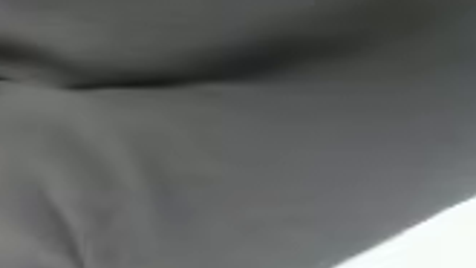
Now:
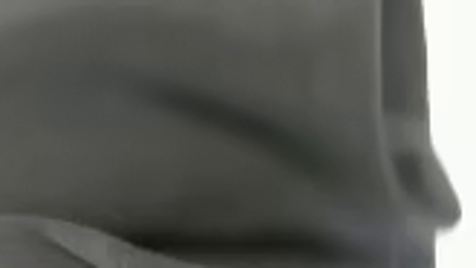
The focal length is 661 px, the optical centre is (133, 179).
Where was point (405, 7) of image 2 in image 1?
out of view
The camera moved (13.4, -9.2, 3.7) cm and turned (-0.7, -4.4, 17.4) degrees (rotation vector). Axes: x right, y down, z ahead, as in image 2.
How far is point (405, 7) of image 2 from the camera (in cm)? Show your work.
Same point in image 1: out of view, so can't triangulate
Estimated depth ≈ 20.1 cm
